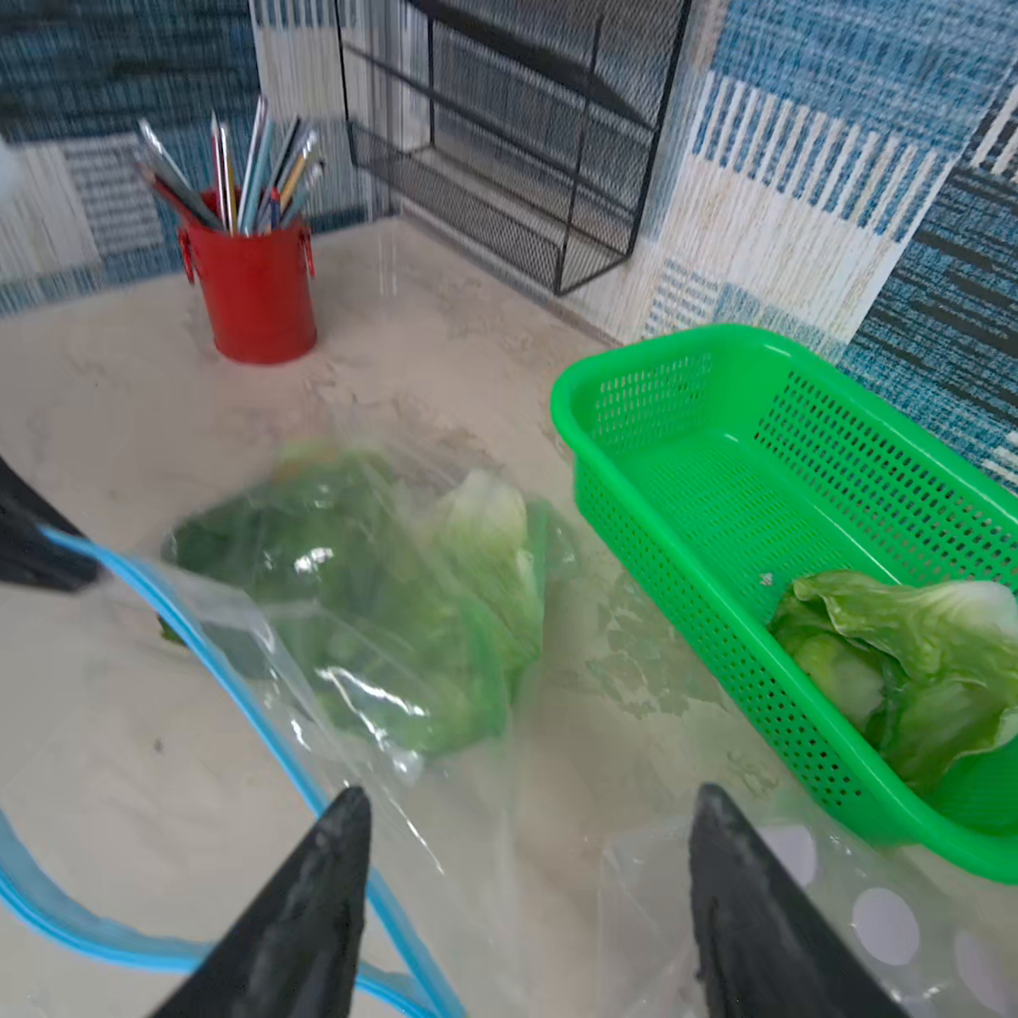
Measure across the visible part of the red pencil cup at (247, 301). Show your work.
Physical span ≈ 10.8 cm
Endpoints: (245, 236), (250, 362)
Span in pixels = √((250 - 245)² + (362 - 236)²) = 126 px
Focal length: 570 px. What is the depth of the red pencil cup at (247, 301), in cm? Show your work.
Distance from the camera = focal length · physical span / span in pixels = 570 · 10.8 / 126 = 48.9 cm
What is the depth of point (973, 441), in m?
0.490
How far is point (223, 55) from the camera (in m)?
0.605
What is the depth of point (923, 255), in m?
0.459
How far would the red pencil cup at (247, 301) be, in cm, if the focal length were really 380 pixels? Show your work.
Distance from the camera = focal length · physical span / span in pixels = 380 · 10.8 / 126 = 32.6 cm
